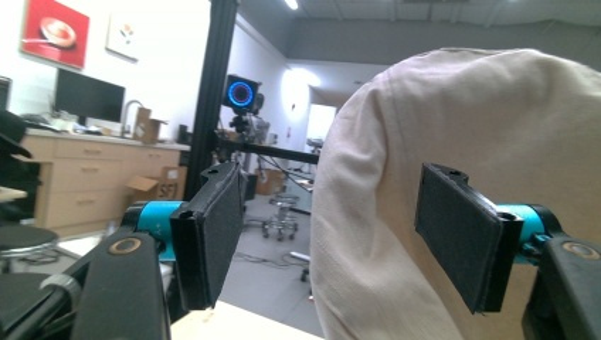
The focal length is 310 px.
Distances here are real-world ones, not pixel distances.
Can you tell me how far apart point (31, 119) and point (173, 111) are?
1.615 metres

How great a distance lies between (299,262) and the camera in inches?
114.82

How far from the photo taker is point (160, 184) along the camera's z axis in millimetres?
2808

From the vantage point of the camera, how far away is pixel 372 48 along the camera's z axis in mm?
5516

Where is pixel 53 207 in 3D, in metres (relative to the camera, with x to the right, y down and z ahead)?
(-1.899, 0.290, 2.341)

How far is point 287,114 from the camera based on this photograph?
5.939m

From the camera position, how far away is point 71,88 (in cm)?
269.6

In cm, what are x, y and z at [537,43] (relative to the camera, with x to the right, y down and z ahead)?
(345.4, -184.4, 444.4)

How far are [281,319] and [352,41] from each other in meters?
5.072

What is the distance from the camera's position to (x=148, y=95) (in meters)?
3.492

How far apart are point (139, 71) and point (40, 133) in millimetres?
1434

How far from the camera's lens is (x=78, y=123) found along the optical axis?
2.717 metres

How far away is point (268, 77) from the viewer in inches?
226.81

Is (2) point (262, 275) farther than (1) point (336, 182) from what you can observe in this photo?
Yes

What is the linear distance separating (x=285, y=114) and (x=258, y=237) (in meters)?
3.090

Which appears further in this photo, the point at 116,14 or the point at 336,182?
the point at 116,14

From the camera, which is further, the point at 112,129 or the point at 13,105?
the point at 112,129
